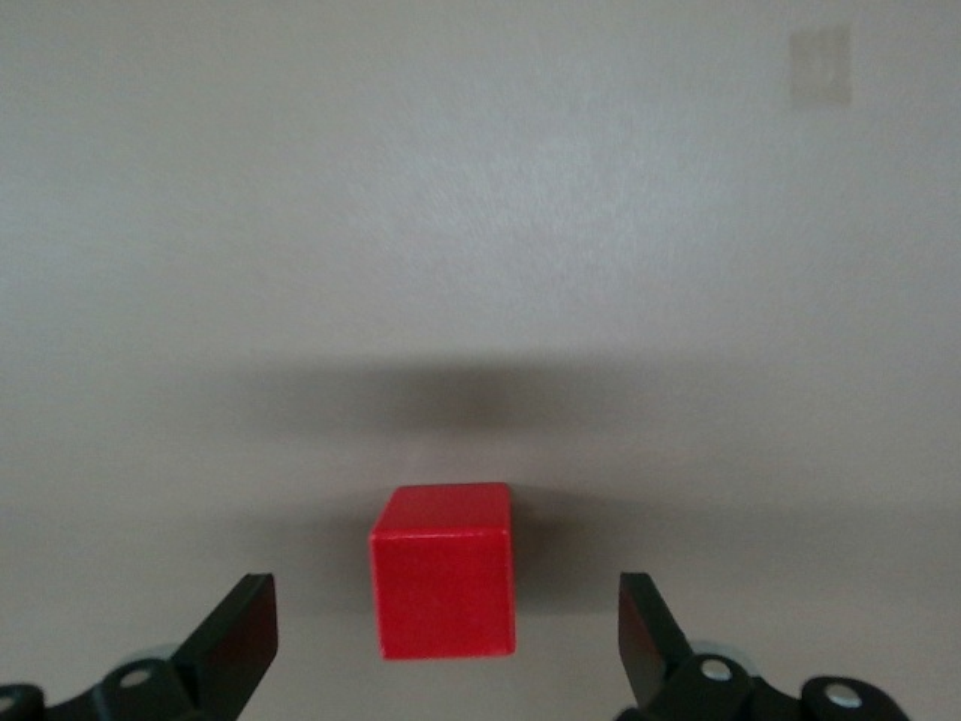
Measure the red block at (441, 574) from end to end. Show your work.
Physical span ~ 6.3 cm
Endpoints: (438, 485), (445, 656)
Apparent span = sqrt((445 - 438)**2 + (656 - 485)**2) = 171 px
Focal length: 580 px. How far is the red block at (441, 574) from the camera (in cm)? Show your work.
Depth = focal length * physical span / apparent span = 580 * 6.3 / 171 = 21.4 cm
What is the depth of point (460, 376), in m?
0.239
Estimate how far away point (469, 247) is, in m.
0.233
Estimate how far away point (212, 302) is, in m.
0.239
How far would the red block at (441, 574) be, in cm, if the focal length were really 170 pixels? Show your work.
Depth = focal length * physical span / apparent span = 170 * 6.3 / 171 = 6.3 cm
